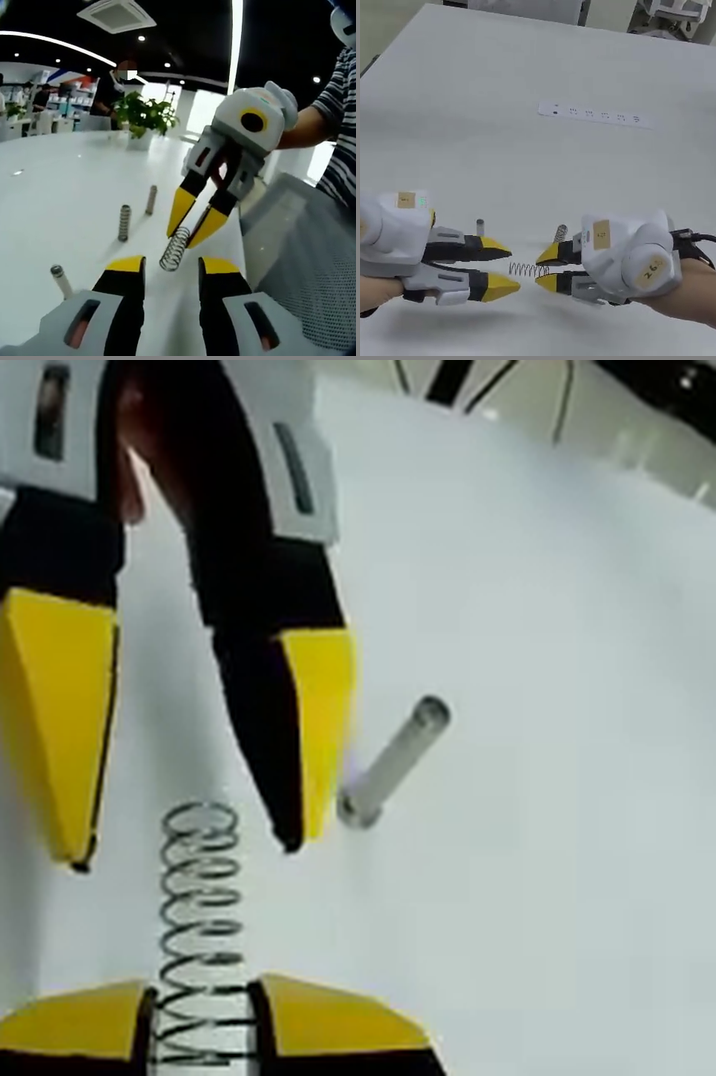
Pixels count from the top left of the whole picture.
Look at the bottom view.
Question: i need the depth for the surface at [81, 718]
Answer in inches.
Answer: Close to 4.5 in.

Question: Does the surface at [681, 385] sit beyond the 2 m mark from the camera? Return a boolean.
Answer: True

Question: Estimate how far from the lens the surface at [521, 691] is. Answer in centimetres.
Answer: Looks like 33.4 cm.

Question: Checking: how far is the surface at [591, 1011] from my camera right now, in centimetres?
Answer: Depth: 23.6 cm.

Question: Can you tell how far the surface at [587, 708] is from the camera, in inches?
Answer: Maybe 13.7 in.

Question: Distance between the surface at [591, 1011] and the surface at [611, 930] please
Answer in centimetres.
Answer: My estimate is 3.8 cm.

